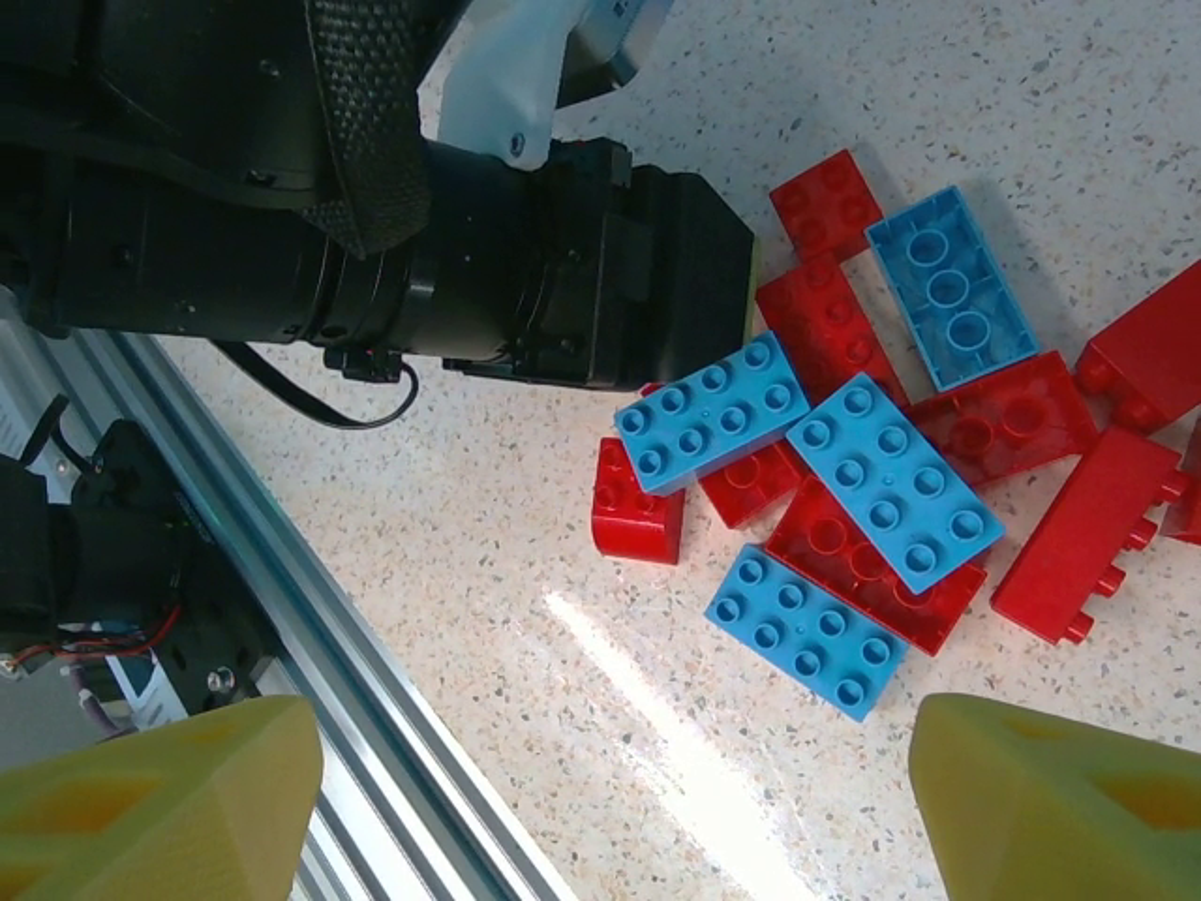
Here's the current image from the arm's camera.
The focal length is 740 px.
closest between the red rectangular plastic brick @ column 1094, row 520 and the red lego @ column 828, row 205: the red rectangular plastic brick
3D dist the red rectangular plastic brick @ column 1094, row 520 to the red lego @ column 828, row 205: 5.4 in
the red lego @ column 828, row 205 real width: 1.2 in
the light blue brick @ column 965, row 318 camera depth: 9.4 in
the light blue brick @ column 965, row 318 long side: 2.4 in
